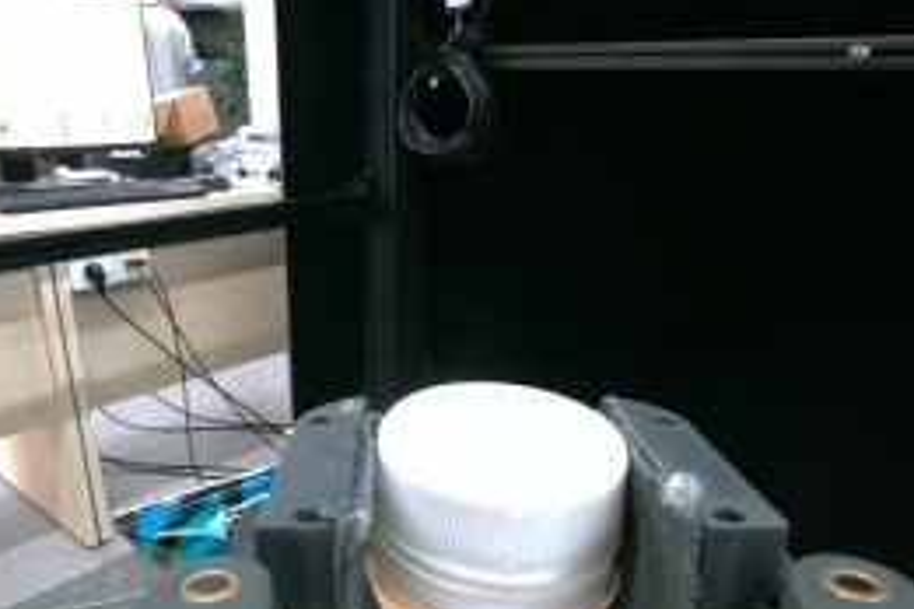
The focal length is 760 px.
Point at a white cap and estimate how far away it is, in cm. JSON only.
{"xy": [502, 460], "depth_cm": 8.6}
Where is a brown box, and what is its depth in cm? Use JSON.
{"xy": [183, 106], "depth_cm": 184.9}
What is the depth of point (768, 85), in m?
1.018
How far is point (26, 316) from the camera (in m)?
1.436
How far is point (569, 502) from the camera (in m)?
0.081
